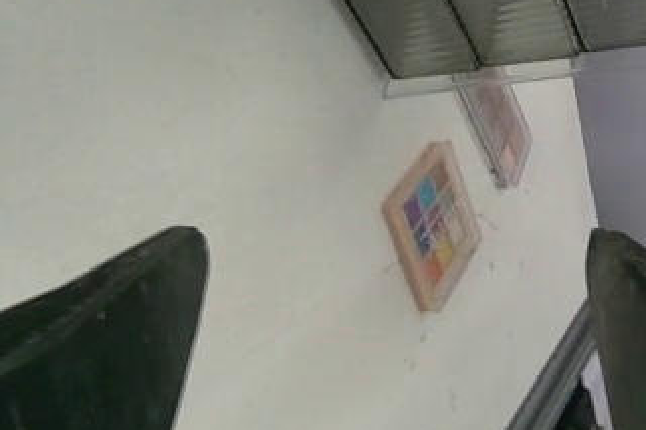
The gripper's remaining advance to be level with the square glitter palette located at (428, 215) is 18 centimeters.
